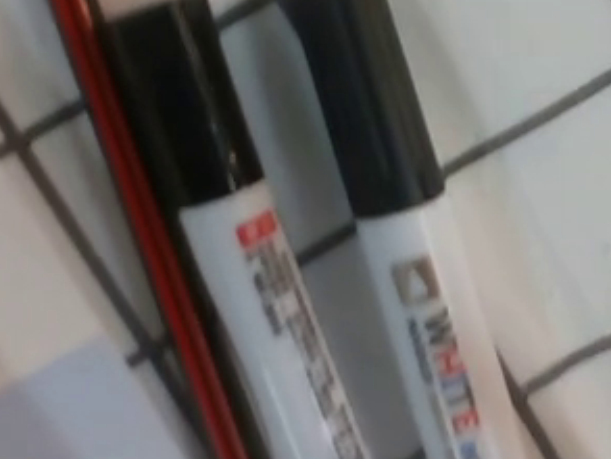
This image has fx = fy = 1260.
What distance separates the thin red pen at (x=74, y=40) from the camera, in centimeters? About 19.4 centimeters
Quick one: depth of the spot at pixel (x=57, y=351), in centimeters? About 20.2 centimeters
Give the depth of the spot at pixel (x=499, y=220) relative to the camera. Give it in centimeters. About 20.8 centimeters
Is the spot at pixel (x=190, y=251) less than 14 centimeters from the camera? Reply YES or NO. NO
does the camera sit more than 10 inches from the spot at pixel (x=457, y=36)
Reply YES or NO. NO
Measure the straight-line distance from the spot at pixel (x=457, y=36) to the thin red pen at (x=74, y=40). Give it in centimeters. About 6.0 centimeters
